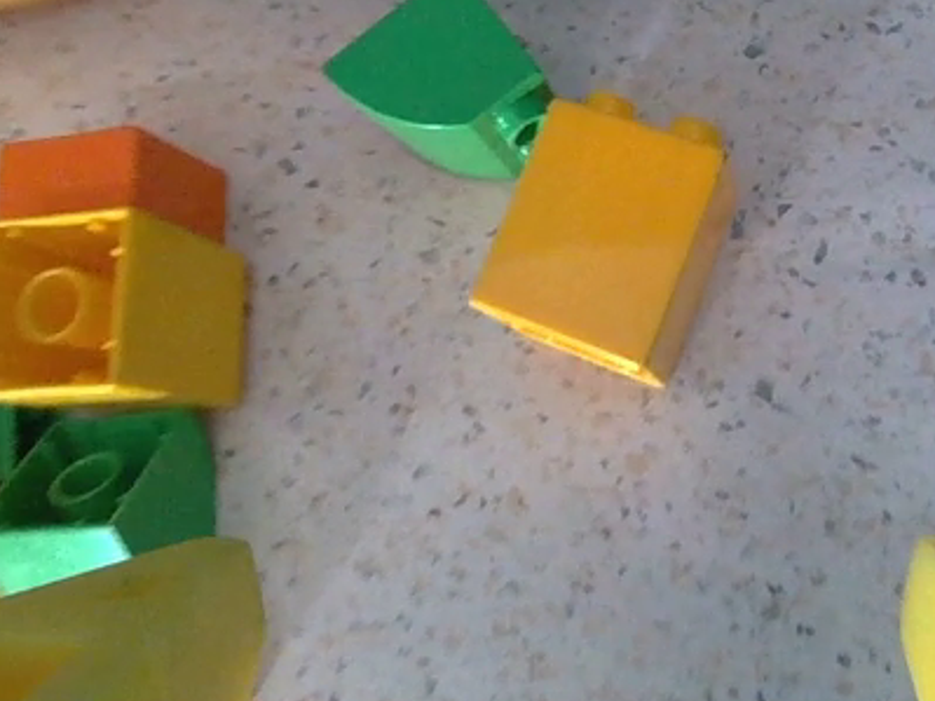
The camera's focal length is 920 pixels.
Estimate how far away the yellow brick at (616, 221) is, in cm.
15.3
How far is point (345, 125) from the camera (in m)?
0.201
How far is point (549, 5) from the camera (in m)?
0.197
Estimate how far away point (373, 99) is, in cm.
16.5
